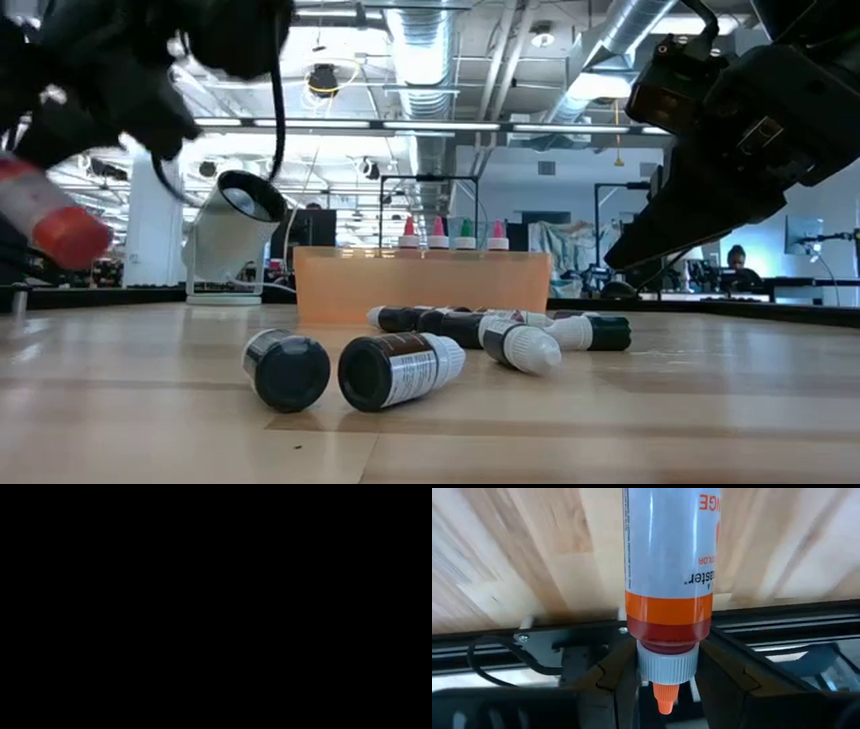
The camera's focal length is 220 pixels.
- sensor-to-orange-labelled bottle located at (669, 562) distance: 7 centimetres
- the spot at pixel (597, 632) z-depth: 23 centimetres
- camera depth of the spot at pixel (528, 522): 15 centimetres
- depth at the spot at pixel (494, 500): 14 centimetres
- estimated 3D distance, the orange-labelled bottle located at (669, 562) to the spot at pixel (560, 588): 17 centimetres
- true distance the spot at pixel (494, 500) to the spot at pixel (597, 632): 14 centimetres
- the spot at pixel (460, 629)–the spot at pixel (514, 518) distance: 18 centimetres
